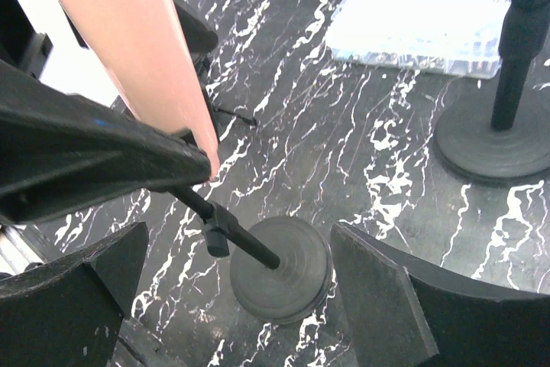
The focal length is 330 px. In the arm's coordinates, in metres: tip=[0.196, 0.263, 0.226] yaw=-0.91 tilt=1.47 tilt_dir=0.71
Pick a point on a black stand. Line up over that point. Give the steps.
Black stand: at (501, 145)
Going straight down, the gripper lands at: (346, 318)
Error right in the image ~ 0.169 m
Error up in the image ~ 0.127 m
Image right, in the arm's axes = (cos(yaw), sin(yaw)) = (cos(-0.91), sin(-0.91)) = (0.614, -0.790)
Image up, in the arm's axes = (-sin(yaw), cos(yaw)) = (0.790, 0.614)
Move = error right * image right + error up * image up = 0.169 * (0.614, -0.790) + 0.127 * (0.790, 0.614) = (0.204, -0.056) m
Goal = tip + move = (0.196, 0.263) + (0.204, -0.056) = (0.400, 0.207) m
Distance to move = sqrt(0.204**2 + (-0.056)**2) = 0.212 m
Lined up before the move (within 0.02 m)? 0.212 >= 0.02, so no
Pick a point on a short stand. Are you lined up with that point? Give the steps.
Short stand: at (280, 267)
Going straight down, the gripper lands at: (346, 318)
Error right in the image ~ -0.060 m
Error up in the image ~ 0.058 m
Image right, in the arm's axes = (cos(yaw), sin(yaw)) = (cos(-0.91), sin(-0.91)) = (0.614, -0.790)
Image up, in the arm's axes = (-sin(yaw), cos(yaw)) = (0.790, 0.614)
Move = error right * image right + error up * image up = -0.060 * (0.614, -0.790) + 0.058 * (0.790, 0.614) = (0.009, 0.083) m
Goal = tip + move = (0.196, 0.263) + (0.009, 0.083) = (0.205, 0.346) m
Distance to move = sqrt(0.009**2 + 0.083**2) = 0.083 m
Lined up (within 0.02 m)? 0.083 >= 0.02, so no
